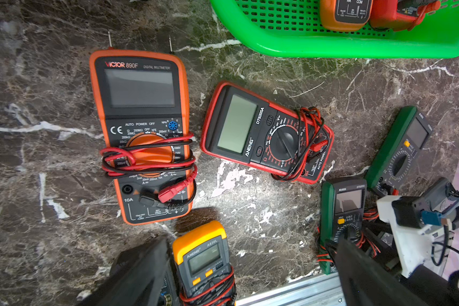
Query: Is the black multimeter @ [343, 192] to the gripper's left or to its right?
Result: Right
Query: How far is the orange multimeter @ [138, 80] laterally from where the fingertips are? Roughly is fine.
Result: Left: 11 cm
Query: Along the approach vector, what's the offset from the TCP to the green basket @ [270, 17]? Roughly is fine.
Result: 21 cm
Query: Distance and direction, both horizontal and vertical, from the gripper's aim to the green basket? Roughly is fine.
Result: Right: 2 cm; up: 12 cm
Query: In the wrist cam, what up/down offset separates the end effector's pointing axis from the orange multimeter @ [138, 80]? Roughly is fine.
Result: Up: 6 cm
Query: Would the black multimeter @ [343, 192] remain out ahead of the end effector after it moves 14 cm forward?
Result: Yes
Query: Would the hand remain short of the yellow ANENG meter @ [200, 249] following a 5 cm forward move along its axis?
Result: Yes
